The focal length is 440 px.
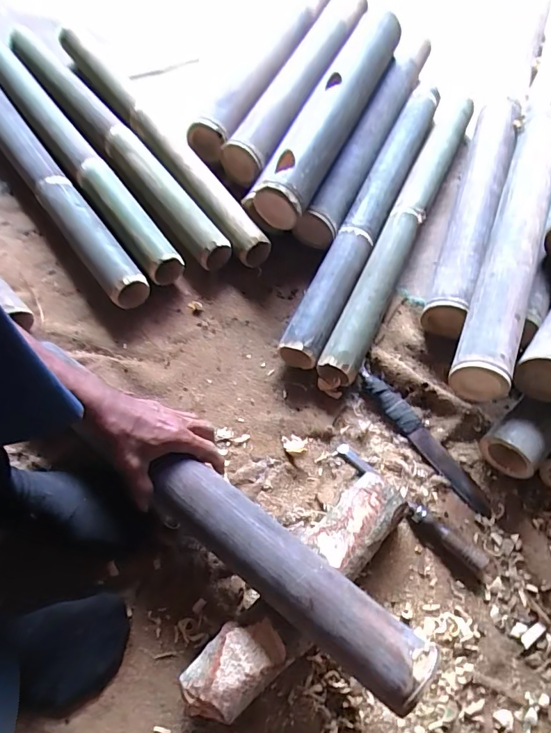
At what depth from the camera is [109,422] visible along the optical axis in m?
0.472

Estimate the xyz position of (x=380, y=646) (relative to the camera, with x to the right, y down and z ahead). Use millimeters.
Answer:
(102, 273, 392)

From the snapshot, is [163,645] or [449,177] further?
[449,177]

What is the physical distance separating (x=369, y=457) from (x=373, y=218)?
1.283ft

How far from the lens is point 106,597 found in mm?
521

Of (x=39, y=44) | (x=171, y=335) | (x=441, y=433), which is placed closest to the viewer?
(x=441, y=433)

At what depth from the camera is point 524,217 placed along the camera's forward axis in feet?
2.161

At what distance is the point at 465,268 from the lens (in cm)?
68.3

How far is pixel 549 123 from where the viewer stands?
781 millimetres

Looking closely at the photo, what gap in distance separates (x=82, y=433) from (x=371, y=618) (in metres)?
0.418

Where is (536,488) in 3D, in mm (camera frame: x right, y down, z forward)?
(368, 175, 588)

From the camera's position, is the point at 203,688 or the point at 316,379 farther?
the point at 316,379

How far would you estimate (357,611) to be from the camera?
41.6 centimetres

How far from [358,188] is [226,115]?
264 millimetres

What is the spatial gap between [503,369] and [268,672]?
0.439 m

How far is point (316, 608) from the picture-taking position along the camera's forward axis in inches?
16.38

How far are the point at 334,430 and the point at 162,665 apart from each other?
370 mm

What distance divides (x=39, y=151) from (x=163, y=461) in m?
0.601

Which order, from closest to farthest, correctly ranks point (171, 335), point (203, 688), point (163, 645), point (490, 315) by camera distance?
1. point (203, 688)
2. point (163, 645)
3. point (490, 315)
4. point (171, 335)

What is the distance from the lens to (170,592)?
533 mm

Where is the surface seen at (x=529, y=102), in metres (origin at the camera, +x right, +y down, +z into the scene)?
(0.457, -0.462, 0.841)

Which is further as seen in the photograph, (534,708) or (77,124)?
(77,124)

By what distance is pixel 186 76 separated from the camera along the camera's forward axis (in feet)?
3.328
